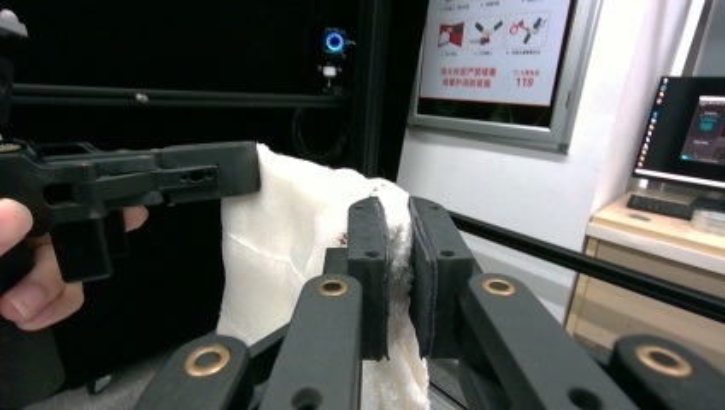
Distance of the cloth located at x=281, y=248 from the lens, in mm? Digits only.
182
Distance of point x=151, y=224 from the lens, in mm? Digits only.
1220
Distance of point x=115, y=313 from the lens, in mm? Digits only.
1230
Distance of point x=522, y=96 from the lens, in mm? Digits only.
1195
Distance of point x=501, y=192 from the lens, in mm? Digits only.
1310
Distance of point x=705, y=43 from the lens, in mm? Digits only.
1329
